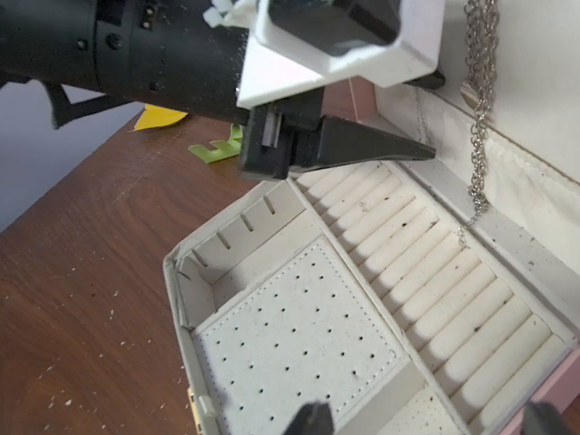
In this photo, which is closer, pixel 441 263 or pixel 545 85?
pixel 545 85

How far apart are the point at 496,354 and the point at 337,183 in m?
0.161

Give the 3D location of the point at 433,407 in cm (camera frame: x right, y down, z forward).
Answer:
(7.9, 9.8, 21.5)

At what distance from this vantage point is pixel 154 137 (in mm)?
646

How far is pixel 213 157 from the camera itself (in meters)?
0.534

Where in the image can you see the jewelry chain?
(481, 11)

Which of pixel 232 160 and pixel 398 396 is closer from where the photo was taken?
pixel 398 396

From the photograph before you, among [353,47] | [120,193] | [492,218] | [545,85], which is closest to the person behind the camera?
[353,47]

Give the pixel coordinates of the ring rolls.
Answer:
[444, 278]

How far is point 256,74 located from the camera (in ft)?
0.588

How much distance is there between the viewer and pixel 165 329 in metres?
0.420

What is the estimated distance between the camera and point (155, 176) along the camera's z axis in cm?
58.2

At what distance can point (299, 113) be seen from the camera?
19.8cm

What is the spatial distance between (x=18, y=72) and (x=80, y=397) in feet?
1.009

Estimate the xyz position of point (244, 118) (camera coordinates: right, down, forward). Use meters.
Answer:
(-0.020, -0.046, 0.207)

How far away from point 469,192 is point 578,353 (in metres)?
0.103

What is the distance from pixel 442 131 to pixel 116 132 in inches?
23.52

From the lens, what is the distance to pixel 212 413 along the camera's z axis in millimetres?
253

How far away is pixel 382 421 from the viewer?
0.735 feet
